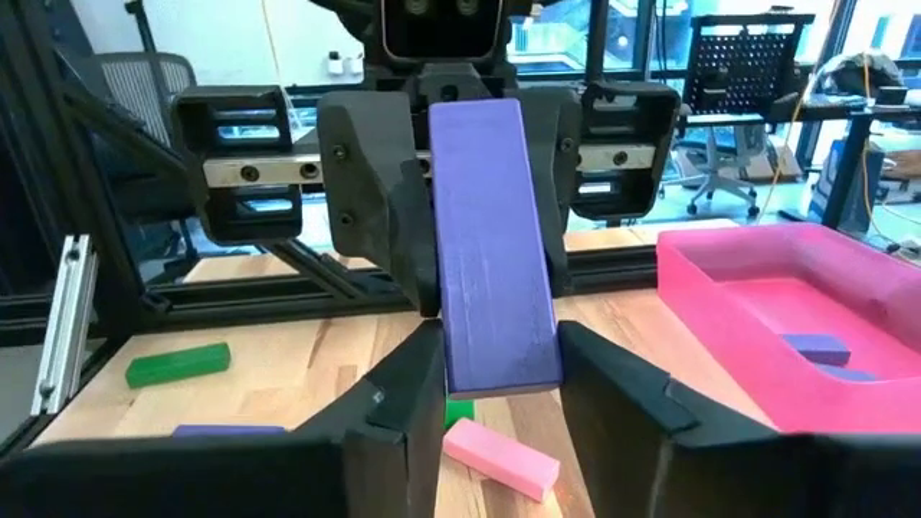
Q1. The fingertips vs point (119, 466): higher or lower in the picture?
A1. Higher

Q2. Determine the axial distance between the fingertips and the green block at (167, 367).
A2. About 23.8 cm

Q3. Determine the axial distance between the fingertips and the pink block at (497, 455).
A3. About 13.9 cm

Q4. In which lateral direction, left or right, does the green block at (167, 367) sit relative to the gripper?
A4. Left

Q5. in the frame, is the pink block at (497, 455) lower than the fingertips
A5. Yes

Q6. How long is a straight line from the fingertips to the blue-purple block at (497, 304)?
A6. About 1.1 cm

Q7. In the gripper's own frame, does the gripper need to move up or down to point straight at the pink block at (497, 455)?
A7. Down

